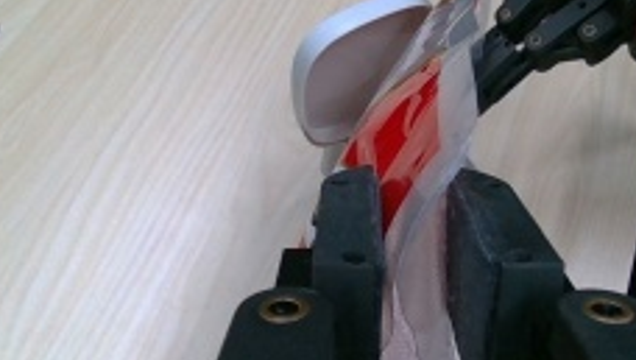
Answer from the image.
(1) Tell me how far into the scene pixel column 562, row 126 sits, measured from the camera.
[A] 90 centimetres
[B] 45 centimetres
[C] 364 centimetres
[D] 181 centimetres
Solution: [B]
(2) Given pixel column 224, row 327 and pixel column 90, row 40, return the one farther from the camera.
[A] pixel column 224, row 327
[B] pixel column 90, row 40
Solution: [B]
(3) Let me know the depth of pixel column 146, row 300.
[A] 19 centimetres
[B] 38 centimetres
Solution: [B]
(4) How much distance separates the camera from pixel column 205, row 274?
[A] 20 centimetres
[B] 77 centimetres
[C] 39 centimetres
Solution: [C]
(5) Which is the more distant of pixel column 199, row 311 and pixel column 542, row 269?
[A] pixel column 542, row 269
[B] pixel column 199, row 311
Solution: [B]
